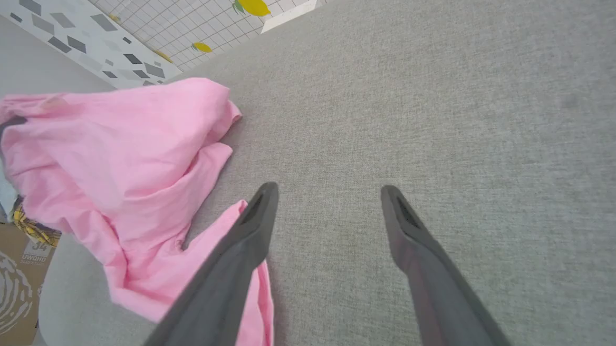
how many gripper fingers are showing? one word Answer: Two
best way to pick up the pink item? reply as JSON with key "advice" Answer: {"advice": "pinch a raised fold gently and lift slowly"}
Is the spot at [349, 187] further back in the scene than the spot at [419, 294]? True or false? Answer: True
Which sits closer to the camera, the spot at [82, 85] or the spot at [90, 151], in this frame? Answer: spot at [90, 151]
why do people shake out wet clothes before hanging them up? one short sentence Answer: It loosens creases so they dry smoother.
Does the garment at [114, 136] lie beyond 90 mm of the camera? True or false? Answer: True
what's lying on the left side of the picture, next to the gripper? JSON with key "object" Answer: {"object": "crumpled cloth"}
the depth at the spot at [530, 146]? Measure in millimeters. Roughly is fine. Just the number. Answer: 126
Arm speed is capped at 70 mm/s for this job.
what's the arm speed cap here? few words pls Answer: 70 mm/s
